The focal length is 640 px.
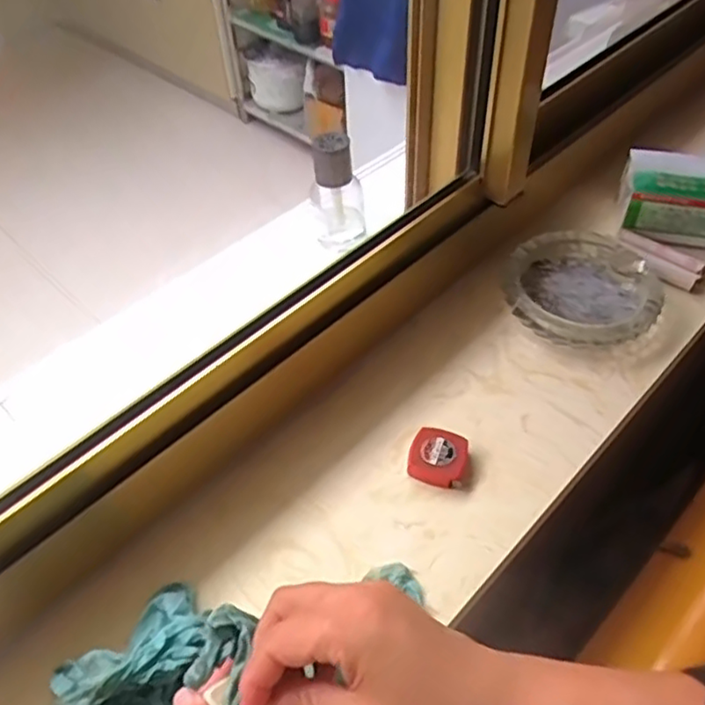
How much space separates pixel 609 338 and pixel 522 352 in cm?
8.2

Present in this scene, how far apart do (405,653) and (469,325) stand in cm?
41.5

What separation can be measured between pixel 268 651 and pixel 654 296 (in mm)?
517

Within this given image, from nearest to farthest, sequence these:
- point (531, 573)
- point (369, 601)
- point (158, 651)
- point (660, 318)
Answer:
1. point (369, 601)
2. point (158, 651)
3. point (660, 318)
4. point (531, 573)

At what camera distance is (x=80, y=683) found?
0.415 m

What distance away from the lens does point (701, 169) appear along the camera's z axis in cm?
75.1

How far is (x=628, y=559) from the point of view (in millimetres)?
1217

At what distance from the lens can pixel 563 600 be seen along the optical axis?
117.2 centimetres

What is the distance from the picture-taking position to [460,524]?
0.517m

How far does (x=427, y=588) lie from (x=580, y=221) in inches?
21.44

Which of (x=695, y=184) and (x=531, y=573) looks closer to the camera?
(x=695, y=184)

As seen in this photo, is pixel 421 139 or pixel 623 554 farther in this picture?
pixel 623 554

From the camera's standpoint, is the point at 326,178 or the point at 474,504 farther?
the point at 326,178

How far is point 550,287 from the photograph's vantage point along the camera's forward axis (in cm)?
68.6

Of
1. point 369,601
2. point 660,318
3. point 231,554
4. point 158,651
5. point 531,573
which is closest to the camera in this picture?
point 369,601

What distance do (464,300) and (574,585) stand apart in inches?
30.17

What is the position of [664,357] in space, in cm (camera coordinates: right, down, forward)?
(29.9, 0.5, 61.8)

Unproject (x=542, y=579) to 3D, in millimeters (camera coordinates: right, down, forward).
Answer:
(351, 419, 1188)

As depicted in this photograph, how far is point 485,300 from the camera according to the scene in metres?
0.666

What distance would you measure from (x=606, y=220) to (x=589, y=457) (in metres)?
0.395

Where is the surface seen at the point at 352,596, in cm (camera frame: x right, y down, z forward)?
(0.0, 11.3, 29.9)

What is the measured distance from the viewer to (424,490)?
0.536 metres

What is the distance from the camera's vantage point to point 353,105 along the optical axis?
2.420 metres
